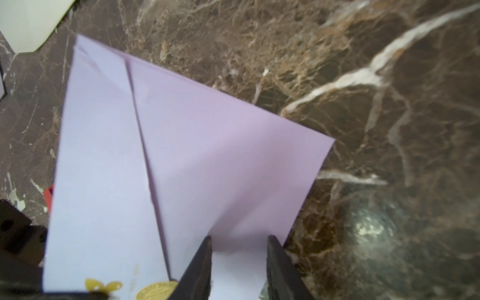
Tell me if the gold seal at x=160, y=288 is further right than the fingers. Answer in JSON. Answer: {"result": false}
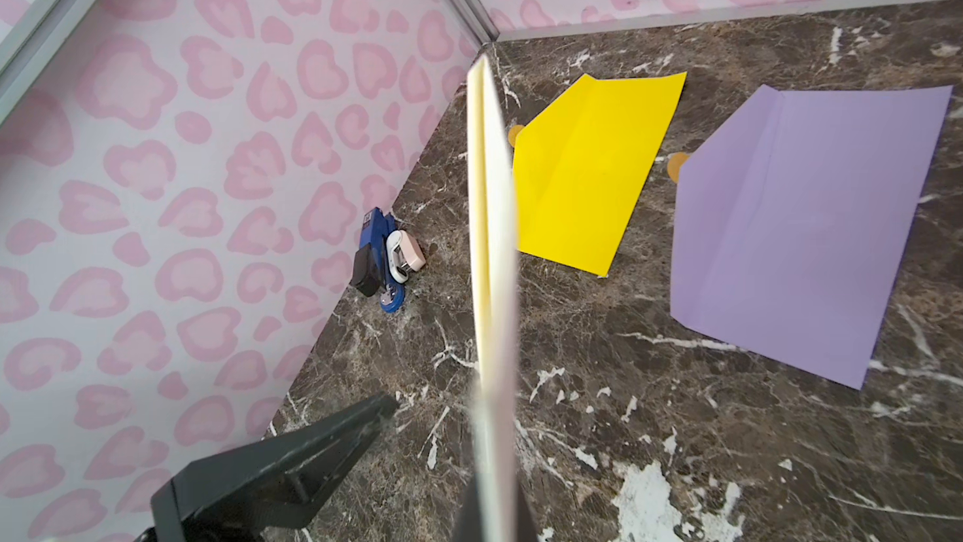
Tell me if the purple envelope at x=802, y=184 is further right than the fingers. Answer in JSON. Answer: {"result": true}
